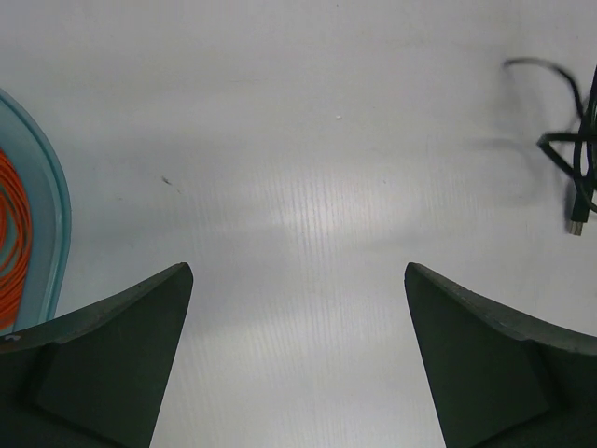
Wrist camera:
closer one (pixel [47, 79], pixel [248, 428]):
Pixel [47, 79]
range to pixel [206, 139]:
259 mm
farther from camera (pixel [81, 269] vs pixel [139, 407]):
Pixel [81, 269]
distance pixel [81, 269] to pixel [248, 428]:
171 mm
